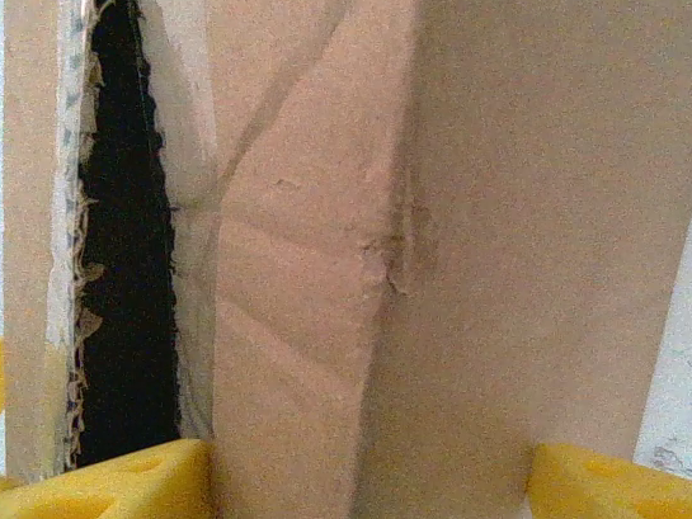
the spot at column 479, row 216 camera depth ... 7.2 cm
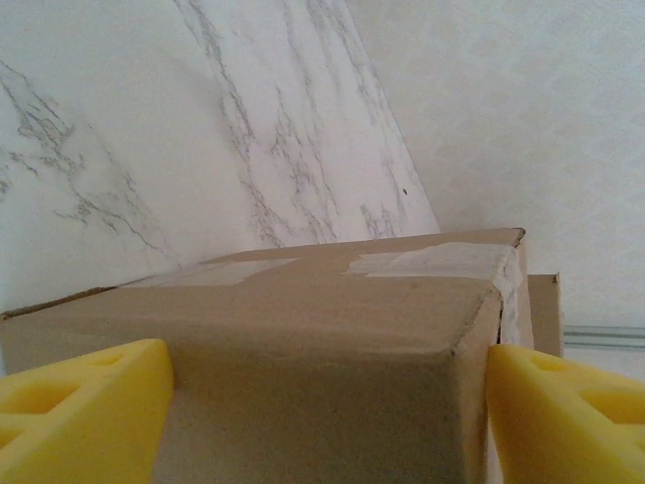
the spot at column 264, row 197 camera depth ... 27.7 cm
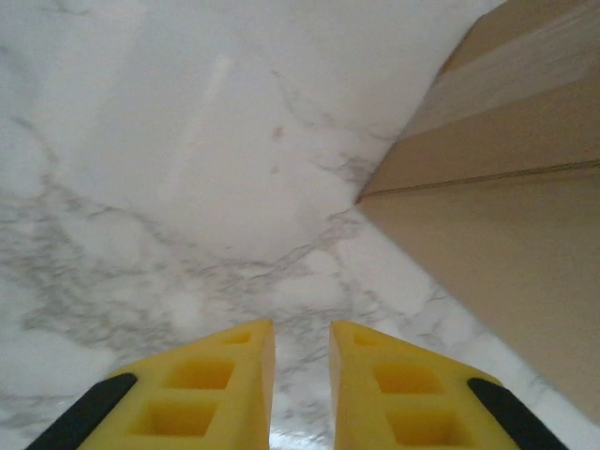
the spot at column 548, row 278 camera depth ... 11.1 cm
